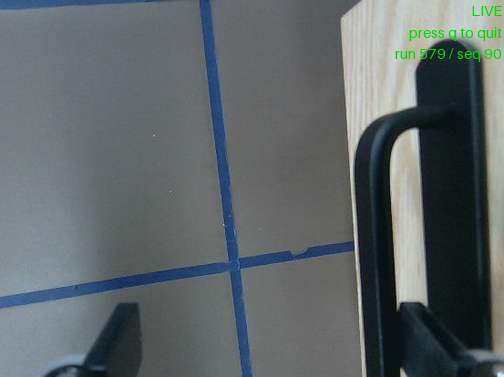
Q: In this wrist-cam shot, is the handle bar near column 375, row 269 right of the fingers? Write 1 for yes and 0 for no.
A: 1
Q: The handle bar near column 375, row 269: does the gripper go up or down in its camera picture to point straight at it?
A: up
